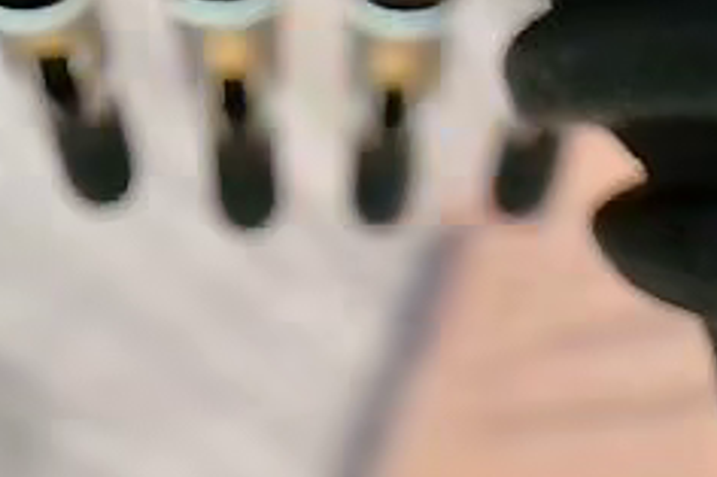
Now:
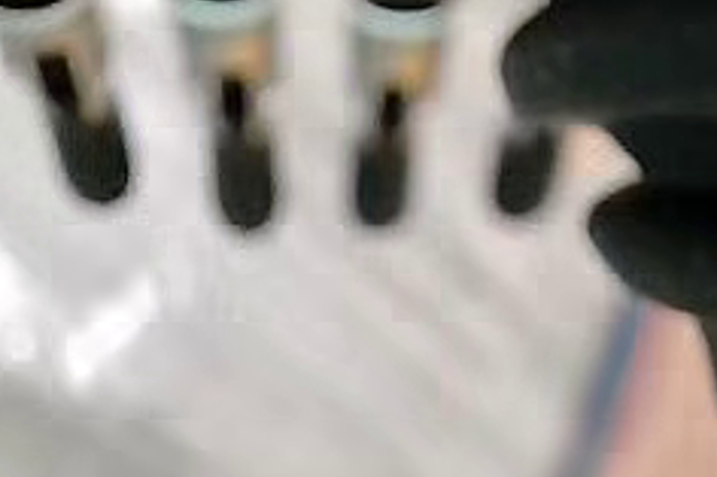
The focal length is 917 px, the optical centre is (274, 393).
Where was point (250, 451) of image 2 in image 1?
[51, 348]
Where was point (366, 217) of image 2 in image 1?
on the gripper
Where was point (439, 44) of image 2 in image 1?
on the gripper
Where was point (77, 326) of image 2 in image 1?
out of view
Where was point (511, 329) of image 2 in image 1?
[327, 240]
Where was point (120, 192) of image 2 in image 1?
on the gripper
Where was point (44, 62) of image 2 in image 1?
on the gripper
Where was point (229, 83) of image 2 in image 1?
on the gripper
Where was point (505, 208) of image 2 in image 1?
on the gripper
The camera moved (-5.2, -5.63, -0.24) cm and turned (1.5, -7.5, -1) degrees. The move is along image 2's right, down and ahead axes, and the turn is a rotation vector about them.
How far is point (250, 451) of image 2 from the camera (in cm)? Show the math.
In image 1: (51, 348)
Lens distortion: small
Corrected for the turn = (51, 348) rotated by (-1.5, 7.5, 1) degrees = (176, 370)
Shift in y = 370 - 451 = -81 px
Pixels from centre = 370 - 393 = -23 px
Depth = (focal length · move down - pixels from centre · move ahead) / shift = (917 · (-5.63) - (-23) · (-0.24)) / (-81) = (-5162.71 - 5.52) / (-81) = -5168.23 / (-81) = 63.8 cm
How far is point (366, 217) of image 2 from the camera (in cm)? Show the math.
In image 1: it moves with the camera, so can't triangulate
Depth by eye ≈ 15.9 cm
